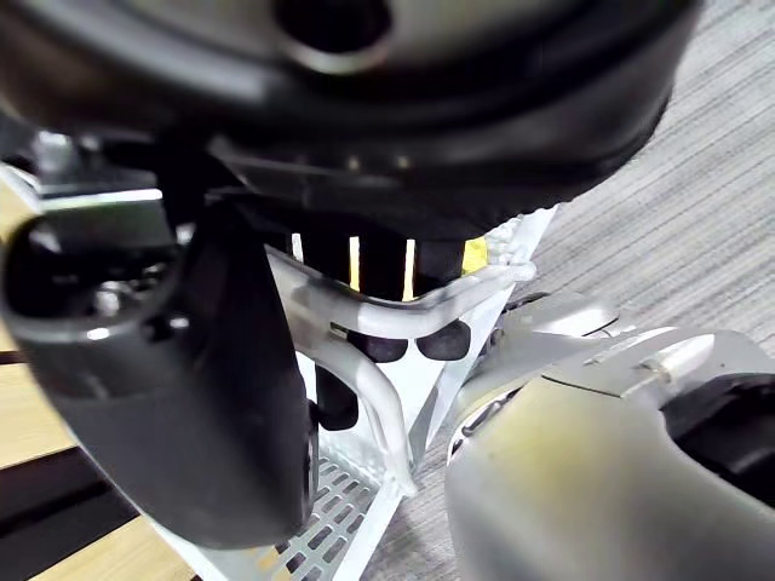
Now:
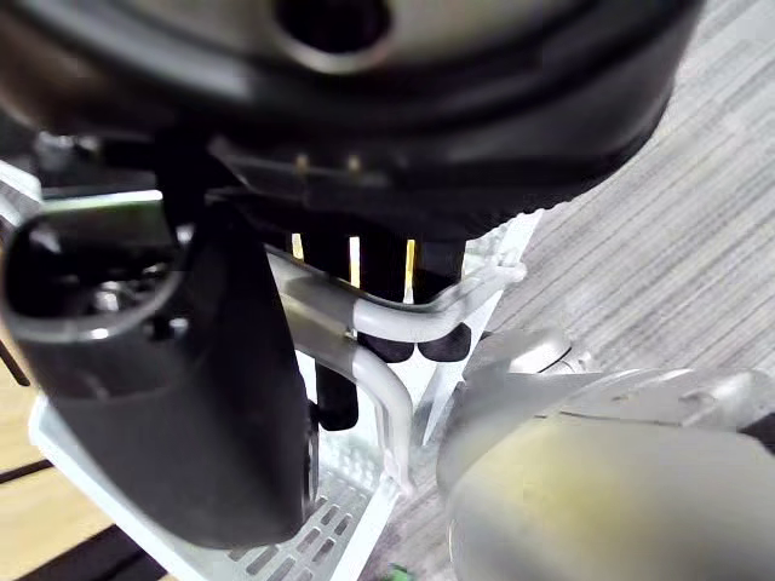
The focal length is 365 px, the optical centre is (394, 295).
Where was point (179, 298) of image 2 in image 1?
on the gripper
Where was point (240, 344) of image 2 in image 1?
on the gripper
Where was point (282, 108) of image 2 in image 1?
on the gripper
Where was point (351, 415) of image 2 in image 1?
on the gripper
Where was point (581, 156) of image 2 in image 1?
on the gripper
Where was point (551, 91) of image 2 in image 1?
on the gripper
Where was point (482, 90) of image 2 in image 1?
on the gripper
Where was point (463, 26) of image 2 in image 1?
moved
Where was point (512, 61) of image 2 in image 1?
on the gripper
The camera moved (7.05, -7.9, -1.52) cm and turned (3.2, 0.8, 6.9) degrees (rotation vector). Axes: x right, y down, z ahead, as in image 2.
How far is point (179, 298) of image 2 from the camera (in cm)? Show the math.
In image 1: it moves with the camera, so can't triangulate
Depth by eye ≈ 4.2 cm
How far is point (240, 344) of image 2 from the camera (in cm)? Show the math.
In image 1: it moves with the camera, so can't triangulate
Depth by eye ≈ 5.1 cm
